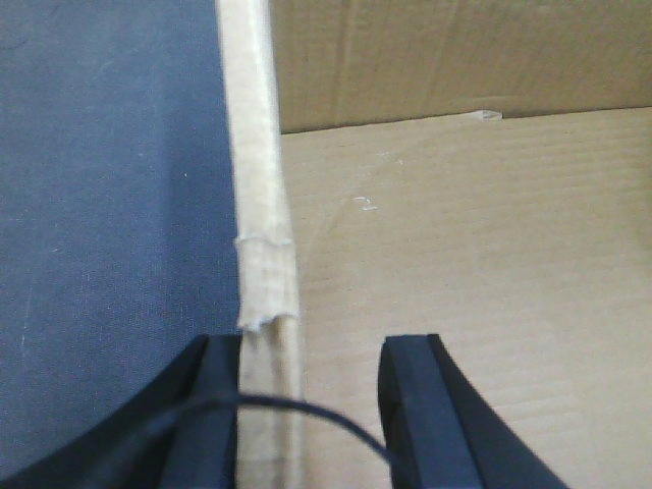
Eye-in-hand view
1. Depth estimate for the carton floor seen at (x=458, y=254), please.
(A) 7.0 centimetres
(B) 29.4 centimetres
(C) 14.4 centimetres
(B)
2. Along the viewing direction, how far away is the point at (x=260, y=209)?
(A) 13.3 centimetres
(B) 9.3 centimetres
(B)
3. How distant is the carton floor seen at (x=458, y=254) from the point at (x=325, y=328)?
(A) 9.0 centimetres
(B) 18.2 centimetres
(A)
4. Identify whichever of the point at (x=483, y=293) and the point at (x=68, y=202) lies farther from the camera.
(A) the point at (x=68, y=202)
(B) the point at (x=483, y=293)
(A)
5. is the point at (x=616, y=183) more distant from the lens than the point at (x=80, y=70)
(A) No
(B) Yes
(A)
6. How far is the point at (x=260, y=209) to the point at (x=68, y=202)?
(A) 44.3 centimetres
(B) 64.4 centimetres
(A)
